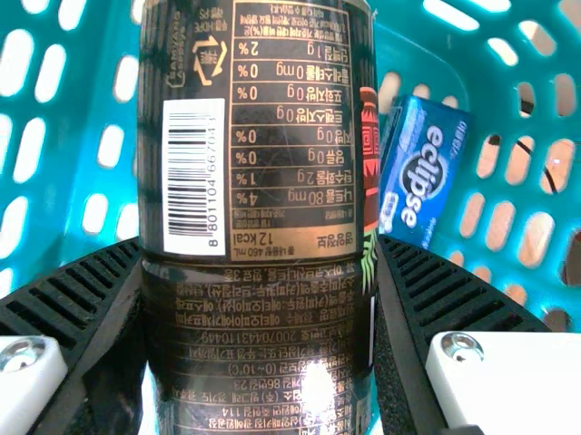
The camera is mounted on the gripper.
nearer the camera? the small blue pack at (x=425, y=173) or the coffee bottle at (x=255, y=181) the coffee bottle
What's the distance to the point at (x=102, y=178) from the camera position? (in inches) approx. 7.1 in
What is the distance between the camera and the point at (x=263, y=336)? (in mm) approx. 80 mm
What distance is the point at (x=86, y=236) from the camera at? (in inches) approx. 7.3 in
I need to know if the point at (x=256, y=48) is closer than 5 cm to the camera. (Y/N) N
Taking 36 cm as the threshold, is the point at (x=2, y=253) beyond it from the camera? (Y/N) N
